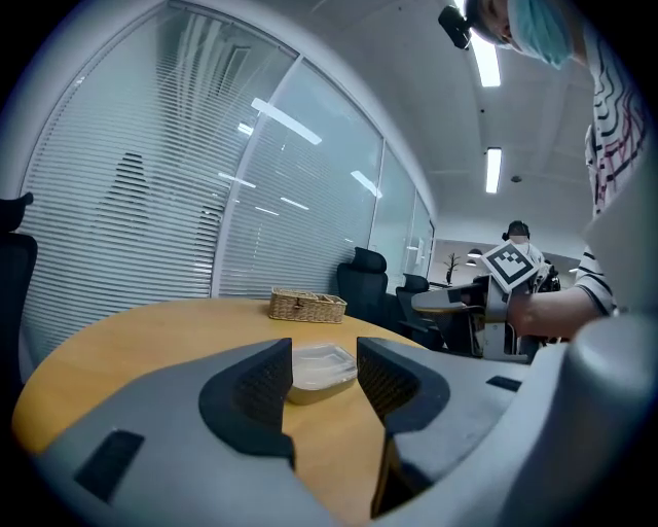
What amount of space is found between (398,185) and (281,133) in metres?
1.543

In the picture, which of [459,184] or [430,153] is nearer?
[430,153]

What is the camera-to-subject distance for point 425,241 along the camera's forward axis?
9.654 feet

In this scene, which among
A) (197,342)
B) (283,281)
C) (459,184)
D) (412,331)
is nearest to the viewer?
(197,342)

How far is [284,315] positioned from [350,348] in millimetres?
270

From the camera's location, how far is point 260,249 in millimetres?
753

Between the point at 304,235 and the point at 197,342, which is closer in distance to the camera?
the point at 197,342

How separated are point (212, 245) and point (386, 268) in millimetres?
1222

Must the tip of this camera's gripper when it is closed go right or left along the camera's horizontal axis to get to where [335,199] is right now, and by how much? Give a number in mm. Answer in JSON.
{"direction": "right", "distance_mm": 45}

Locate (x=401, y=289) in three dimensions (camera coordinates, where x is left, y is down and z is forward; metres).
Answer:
(-0.662, 0.238, 1.319)

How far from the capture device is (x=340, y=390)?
0.251 m

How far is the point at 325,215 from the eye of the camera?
1010mm

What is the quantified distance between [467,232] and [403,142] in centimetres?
304.6

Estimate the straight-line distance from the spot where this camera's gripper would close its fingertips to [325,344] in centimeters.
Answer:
29.8

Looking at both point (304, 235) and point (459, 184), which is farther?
point (459, 184)

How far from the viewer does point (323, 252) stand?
1.047 metres

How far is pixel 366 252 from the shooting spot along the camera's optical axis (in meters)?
1.221

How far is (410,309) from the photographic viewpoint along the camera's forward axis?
124.1 centimetres

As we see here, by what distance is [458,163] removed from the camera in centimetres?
231.0

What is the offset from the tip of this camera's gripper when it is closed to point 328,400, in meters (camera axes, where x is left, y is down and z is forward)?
(0.007, 0.201, 0.122)

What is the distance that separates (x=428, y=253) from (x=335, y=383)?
3948mm

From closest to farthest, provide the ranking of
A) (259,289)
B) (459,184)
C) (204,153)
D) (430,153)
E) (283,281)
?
(204,153), (259,289), (283,281), (430,153), (459,184)

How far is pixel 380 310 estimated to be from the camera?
1.274m

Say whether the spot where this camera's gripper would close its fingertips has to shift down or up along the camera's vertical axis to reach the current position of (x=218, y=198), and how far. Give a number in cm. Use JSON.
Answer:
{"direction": "up", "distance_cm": 33.9}

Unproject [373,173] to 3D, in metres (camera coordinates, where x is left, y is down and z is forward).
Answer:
(-0.431, -0.855, 1.323)

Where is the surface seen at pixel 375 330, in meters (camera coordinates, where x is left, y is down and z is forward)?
(-0.211, 0.301, 0.644)

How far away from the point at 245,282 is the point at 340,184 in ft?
2.977
